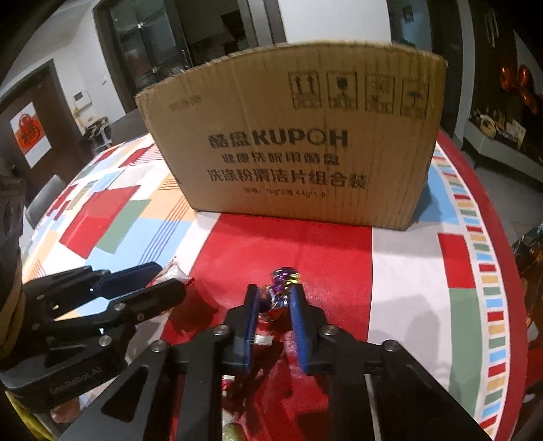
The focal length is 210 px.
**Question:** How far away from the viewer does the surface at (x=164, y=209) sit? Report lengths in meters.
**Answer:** Around 0.259 meters.

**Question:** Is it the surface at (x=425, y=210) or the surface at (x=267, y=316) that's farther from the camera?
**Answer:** The surface at (x=425, y=210).

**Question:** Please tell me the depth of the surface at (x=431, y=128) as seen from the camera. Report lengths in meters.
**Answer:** Around 0.088 meters.

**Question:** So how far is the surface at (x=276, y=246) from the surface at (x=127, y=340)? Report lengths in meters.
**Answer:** Around 0.141 meters.

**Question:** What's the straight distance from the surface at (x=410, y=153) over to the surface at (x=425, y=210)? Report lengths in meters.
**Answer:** Around 0.105 meters.

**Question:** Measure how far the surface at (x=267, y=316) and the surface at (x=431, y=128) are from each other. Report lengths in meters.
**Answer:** Around 0.156 meters.

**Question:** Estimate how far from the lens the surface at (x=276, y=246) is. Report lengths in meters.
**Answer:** Around 0.187 meters.

